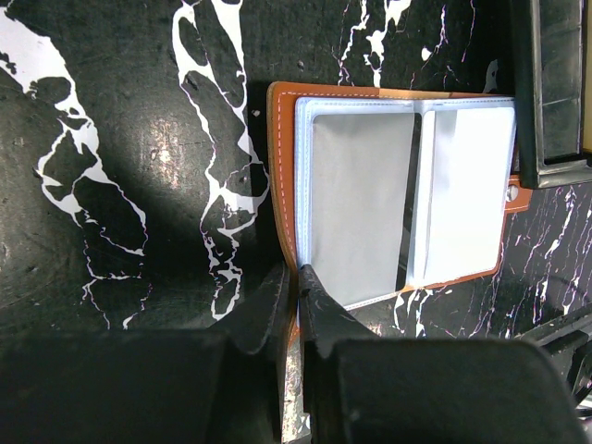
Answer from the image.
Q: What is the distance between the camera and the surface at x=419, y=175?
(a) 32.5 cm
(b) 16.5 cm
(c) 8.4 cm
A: b
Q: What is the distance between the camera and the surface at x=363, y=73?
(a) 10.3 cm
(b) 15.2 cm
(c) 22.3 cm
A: b
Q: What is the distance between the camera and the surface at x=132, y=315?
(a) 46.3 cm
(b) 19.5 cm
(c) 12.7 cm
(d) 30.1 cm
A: c
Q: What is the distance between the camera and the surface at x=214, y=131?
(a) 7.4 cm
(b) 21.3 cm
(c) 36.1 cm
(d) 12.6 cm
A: d
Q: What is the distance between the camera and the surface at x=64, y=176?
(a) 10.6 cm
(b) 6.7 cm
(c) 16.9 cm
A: a
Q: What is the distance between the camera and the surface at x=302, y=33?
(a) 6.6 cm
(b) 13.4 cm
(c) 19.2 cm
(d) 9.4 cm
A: b
